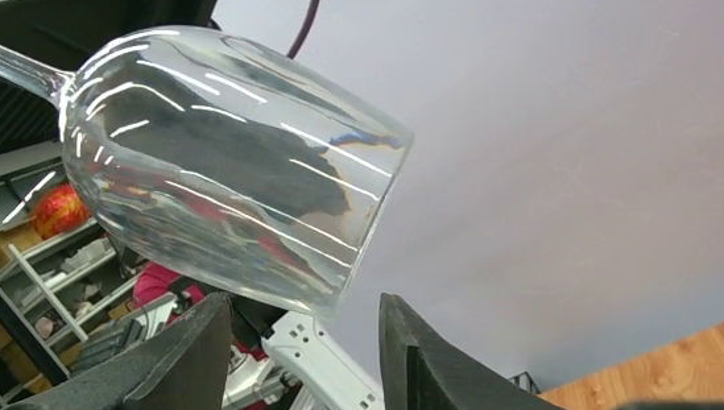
Taking depth into account, what's the distance between the spot at column 720, row 194 and the spot at column 137, row 0? Around 0.693 meters.
how far away is the spot at column 615, row 123 from the camera in this shot The depth is 0.703 meters.
So is the spot at column 129, row 330 further from the camera than 2 meters, would you say? No.
Which is nearer to the camera, would you say: the spot at column 137, row 0 or the spot at column 720, row 194? Pretty sure it's the spot at column 137, row 0.
Determine the distance from the spot at column 129, row 330 to the spot at column 259, row 393. I'd say 0.704 meters.
